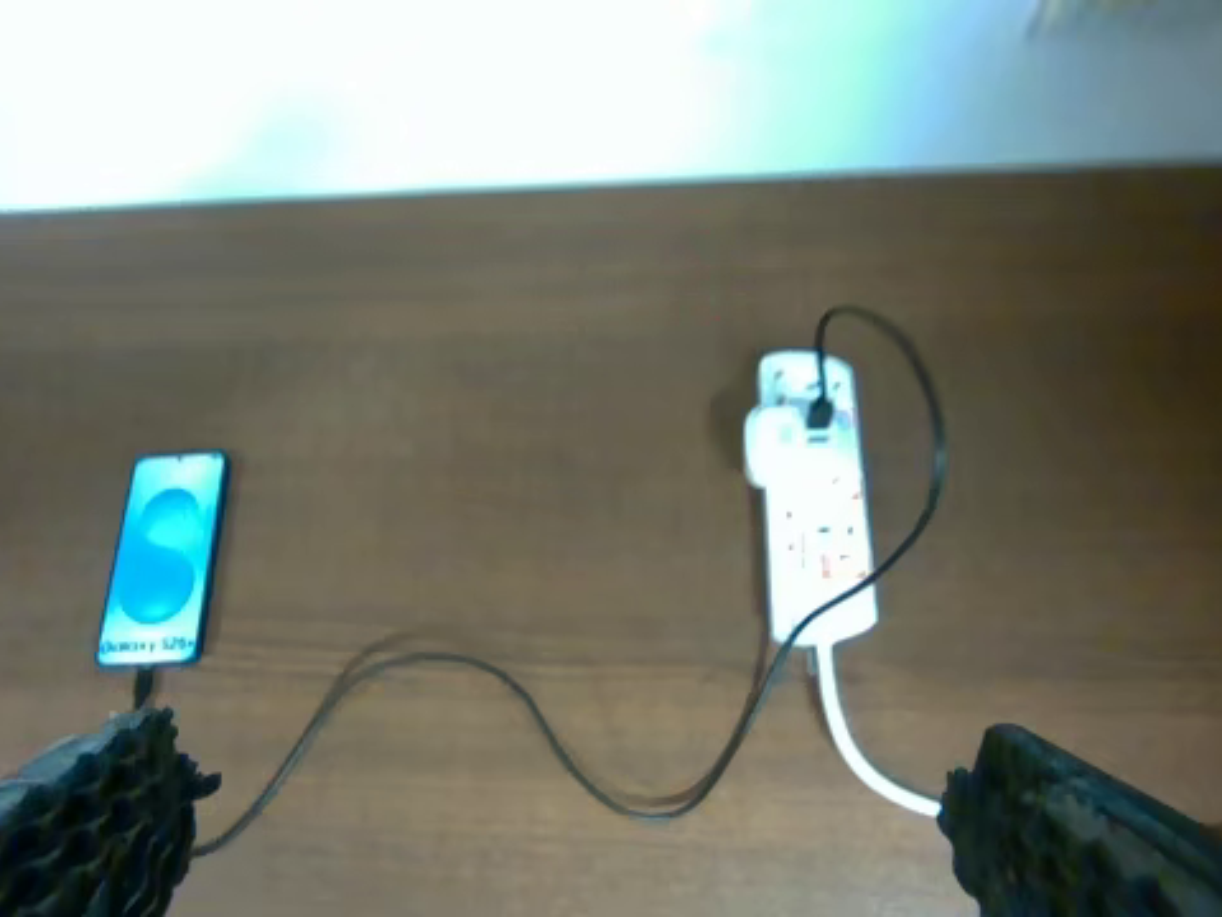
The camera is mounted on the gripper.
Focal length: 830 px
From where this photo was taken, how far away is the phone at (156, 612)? Roughly 57.6 centimetres
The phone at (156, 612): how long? Roughly 15.8 centimetres
